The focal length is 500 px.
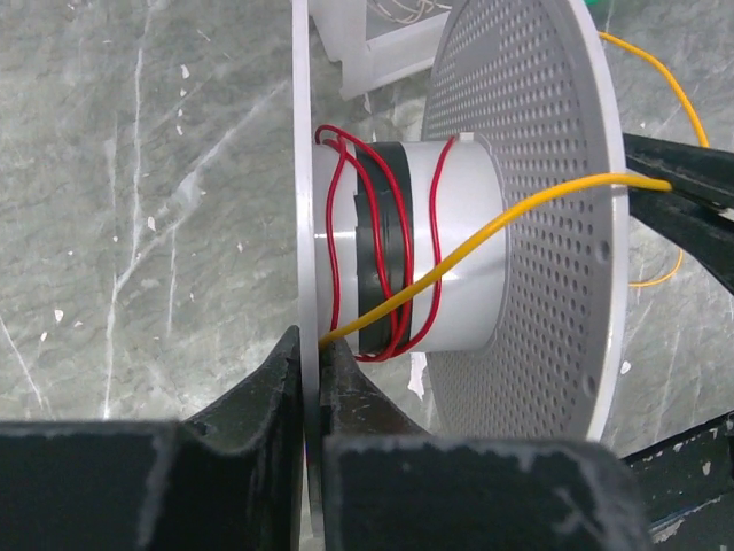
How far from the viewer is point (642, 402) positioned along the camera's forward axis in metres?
0.401

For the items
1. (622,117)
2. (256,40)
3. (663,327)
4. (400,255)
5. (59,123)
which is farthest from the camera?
(663,327)

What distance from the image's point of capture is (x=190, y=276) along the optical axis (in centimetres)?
27.0

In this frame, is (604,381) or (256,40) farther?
(256,40)

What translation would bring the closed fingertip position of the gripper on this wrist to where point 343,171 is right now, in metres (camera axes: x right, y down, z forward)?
(0.007, -0.052, 0.012)

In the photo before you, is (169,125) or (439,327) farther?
(169,125)

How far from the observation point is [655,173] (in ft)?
0.350

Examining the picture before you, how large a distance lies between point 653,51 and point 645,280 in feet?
0.552

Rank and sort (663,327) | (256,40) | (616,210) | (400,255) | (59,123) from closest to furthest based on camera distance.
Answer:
(616,210), (400,255), (59,123), (256,40), (663,327)

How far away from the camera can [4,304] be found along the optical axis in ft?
0.784

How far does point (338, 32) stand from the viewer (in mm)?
245

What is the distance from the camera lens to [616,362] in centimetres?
10.8

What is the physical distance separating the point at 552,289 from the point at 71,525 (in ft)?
0.395

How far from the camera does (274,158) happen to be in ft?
0.921

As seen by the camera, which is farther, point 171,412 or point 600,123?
point 171,412

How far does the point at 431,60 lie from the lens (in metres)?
0.273

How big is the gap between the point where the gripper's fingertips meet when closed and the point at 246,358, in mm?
151

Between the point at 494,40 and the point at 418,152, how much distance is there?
4.2 cm

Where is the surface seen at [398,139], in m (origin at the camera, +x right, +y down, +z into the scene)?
(0.019, -0.083, 0.306)

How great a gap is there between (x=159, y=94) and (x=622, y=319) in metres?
0.245

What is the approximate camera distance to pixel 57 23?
0.236 meters

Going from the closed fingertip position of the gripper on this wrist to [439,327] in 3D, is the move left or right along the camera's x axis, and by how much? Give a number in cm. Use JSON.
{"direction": "right", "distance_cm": 3.9}

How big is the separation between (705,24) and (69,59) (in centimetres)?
43.7

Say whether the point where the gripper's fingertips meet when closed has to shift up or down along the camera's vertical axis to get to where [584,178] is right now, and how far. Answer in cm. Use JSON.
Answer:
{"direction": "up", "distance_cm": 3.9}

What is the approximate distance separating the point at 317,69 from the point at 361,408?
24.4 centimetres

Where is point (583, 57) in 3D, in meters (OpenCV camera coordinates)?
(0.049, -0.050, 0.115)

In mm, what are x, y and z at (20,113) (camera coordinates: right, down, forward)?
(-172, -80, 234)
